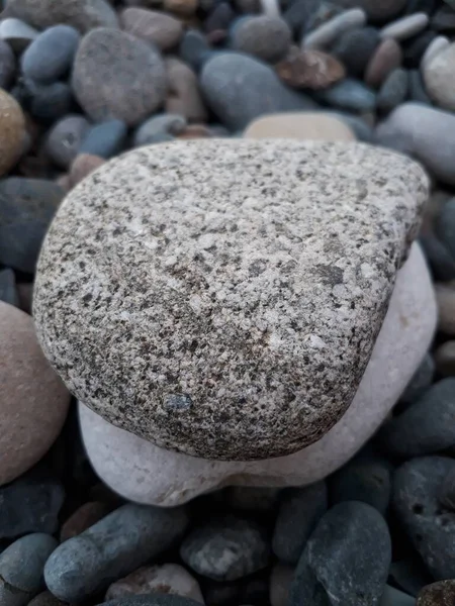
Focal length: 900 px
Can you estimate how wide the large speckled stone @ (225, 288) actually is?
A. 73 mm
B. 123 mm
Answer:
B
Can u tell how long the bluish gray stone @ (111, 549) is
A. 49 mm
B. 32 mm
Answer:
A
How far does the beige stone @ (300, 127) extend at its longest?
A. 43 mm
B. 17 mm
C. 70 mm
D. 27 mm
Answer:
A
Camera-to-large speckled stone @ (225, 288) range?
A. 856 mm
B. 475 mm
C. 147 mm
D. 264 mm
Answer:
D
